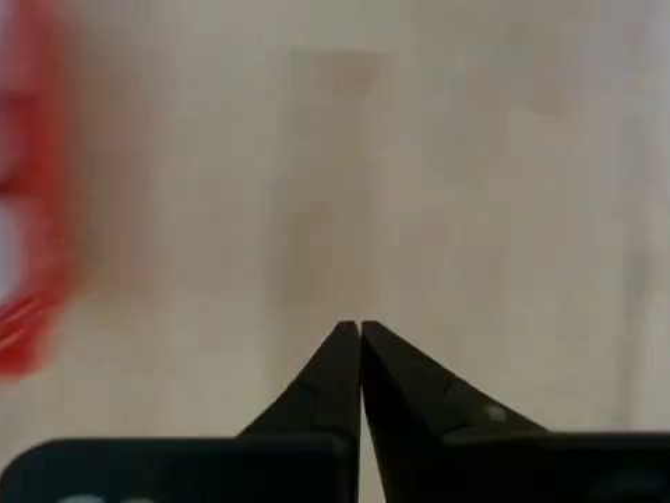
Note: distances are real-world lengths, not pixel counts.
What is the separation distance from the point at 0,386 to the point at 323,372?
182 millimetres

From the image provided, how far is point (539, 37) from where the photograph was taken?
0.218 m

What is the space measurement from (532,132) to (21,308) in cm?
22.9

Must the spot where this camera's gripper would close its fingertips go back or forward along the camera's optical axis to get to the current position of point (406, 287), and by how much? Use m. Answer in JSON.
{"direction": "forward", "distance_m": 0.106}

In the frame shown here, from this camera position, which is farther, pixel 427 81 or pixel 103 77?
pixel 427 81

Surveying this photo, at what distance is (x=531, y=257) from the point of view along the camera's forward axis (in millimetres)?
227

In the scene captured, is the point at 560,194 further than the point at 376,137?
Yes

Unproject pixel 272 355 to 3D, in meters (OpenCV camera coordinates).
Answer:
(-0.029, 0.048, 0.207)

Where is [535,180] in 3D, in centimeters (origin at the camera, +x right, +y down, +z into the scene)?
(9.7, -3.4, 22.4)

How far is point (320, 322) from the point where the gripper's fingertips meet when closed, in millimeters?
101

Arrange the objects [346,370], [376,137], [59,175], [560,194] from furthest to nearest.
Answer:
[560,194] > [376,137] > [59,175] > [346,370]

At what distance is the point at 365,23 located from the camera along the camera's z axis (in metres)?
0.202

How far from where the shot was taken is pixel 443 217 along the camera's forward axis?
21.6 cm

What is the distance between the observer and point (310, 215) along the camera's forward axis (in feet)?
0.670

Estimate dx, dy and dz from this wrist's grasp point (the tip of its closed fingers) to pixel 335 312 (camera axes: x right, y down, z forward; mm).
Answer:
(-5, 8, 101)

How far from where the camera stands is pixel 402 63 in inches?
8.13

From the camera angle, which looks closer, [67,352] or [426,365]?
[426,365]

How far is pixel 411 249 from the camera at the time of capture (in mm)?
215

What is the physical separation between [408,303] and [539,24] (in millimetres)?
146

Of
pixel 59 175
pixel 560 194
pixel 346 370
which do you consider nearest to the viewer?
pixel 346 370

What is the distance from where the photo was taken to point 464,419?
6.2cm

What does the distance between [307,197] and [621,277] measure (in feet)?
0.551

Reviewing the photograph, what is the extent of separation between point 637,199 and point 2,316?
28.6 cm

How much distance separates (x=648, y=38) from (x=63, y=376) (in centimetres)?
31.8

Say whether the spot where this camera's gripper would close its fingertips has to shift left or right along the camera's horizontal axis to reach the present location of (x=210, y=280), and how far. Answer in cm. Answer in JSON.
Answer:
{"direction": "left", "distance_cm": 6.0}

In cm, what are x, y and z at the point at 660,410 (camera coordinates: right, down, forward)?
(17.6, 8.6, 25.0)

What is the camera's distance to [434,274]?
0.716 feet
